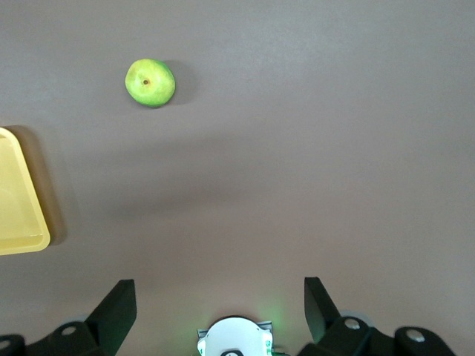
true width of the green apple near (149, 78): 0.081 meters
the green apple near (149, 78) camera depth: 0.476 meters
